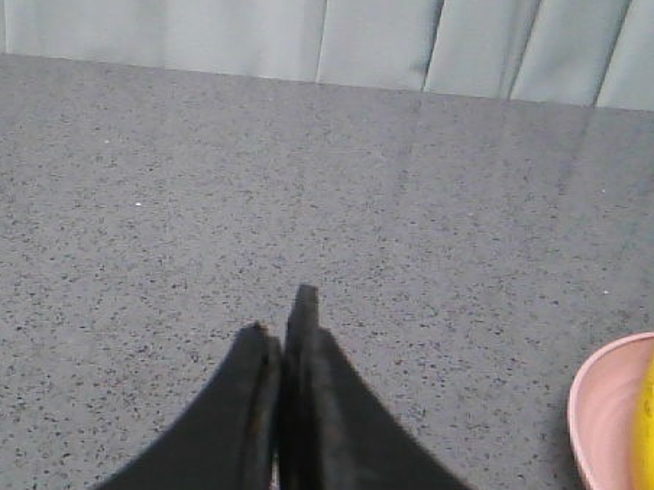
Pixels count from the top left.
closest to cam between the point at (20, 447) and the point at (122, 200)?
point at (20, 447)
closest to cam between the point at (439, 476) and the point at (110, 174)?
point at (439, 476)
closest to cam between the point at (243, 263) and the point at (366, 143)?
point at (243, 263)
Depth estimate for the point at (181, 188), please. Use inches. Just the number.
20.6
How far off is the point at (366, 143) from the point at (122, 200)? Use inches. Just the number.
9.1
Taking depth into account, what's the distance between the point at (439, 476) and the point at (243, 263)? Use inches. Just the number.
15.1
